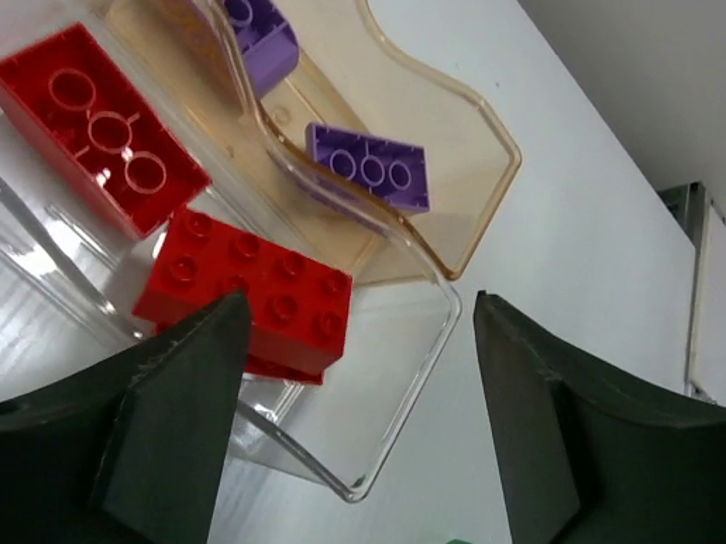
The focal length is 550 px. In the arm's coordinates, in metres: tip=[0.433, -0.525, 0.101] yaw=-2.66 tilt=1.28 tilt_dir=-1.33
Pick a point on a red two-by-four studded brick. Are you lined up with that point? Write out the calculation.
Red two-by-four studded brick: pixel (299, 298)
Where the gripper would land if lowered vertically: (298, 322)
Offset right in the image ~ 0.001 m
Offset up in the image ~ 0.008 m
Image right, in the arm's axes = (cos(yaw), sin(yaw)) = (cos(-2.66), sin(-2.66)) = (-0.886, -0.463)
Image up, in the arm's axes = (-sin(yaw), cos(yaw)) = (0.463, -0.886)
Move = offset right * image right + offset up * image up = 0.001 * (-0.886, -0.463) + 0.008 * (0.463, -0.886) = (0.003, -0.008) m
Goal = tip + move = (0.433, -0.525) + (0.003, -0.008) = (0.436, -0.533) m
Distance to move = sqrt(0.003**2 + (-0.008)**2) = 0.009 m
Lined up (within 0.02 m)? 0.009 < 0.02, so yes
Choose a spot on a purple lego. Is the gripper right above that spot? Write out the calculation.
Purple lego: pixel (268, 41)
Where the gripper would land if lowered vertically: (298, 322)
Offset right in the image ~ -0.007 m
Offset up in the image ~ 0.116 m
Image right, in the arm's axes = (cos(yaw), sin(yaw)) = (cos(-2.66), sin(-2.66)) = (-0.886, -0.463)
Image up, in the arm's axes = (-sin(yaw), cos(yaw)) = (0.463, -0.886)
Move = offset right * image right + offset up * image up = -0.007 * (-0.886, -0.463) + 0.116 * (0.463, -0.886) = (0.060, -0.100) m
Goal = tip + move = (0.433, -0.525) + (0.060, -0.100) = (0.493, -0.625) m
Distance to move = sqrt(0.060**2 + (-0.100)**2) = 0.117 m
Lined up (within 0.02 m)? 0.117 >= 0.02, so no
